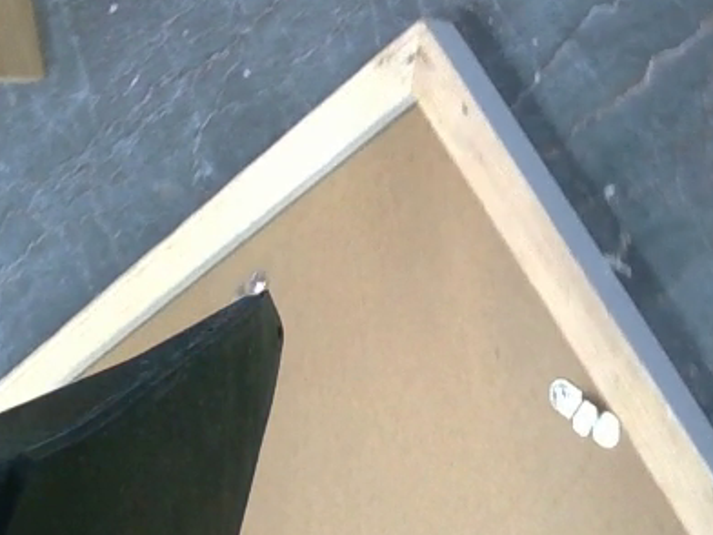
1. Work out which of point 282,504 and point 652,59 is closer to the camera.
Point 652,59.
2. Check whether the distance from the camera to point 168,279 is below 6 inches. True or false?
False.
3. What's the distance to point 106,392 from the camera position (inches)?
4.1 inches.
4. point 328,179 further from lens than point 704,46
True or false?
True.
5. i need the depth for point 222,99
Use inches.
11.1 inches.
